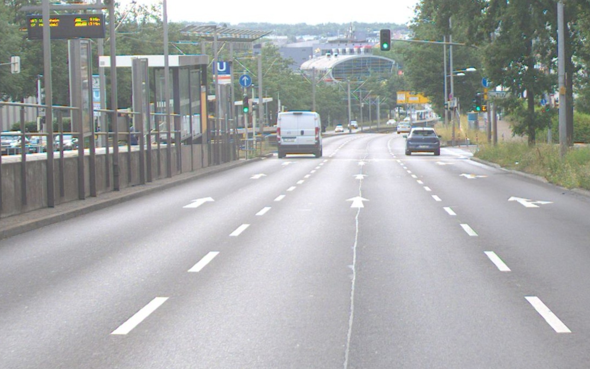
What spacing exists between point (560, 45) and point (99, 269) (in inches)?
1630

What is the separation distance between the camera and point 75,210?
3079 centimetres

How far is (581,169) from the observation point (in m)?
48.0

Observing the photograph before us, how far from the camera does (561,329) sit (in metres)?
14.3

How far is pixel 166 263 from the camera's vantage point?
20977 mm

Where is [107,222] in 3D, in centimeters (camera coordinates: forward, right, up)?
(2912, -289, -58)

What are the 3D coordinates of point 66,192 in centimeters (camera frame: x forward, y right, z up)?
(3237, -392, -14)

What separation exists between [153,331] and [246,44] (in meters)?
62.4

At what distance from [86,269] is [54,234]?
618 cm

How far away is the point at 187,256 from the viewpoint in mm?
21899

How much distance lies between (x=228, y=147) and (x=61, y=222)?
36.6m

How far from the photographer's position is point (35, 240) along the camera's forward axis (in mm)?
24632

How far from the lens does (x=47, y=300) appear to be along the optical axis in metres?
16.7

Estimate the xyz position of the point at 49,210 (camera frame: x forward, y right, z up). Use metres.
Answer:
(30.07, -3.91, -0.41)

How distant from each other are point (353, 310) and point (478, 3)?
42.6 metres

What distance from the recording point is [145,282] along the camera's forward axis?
18.6 metres

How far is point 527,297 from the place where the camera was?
56.4 feet
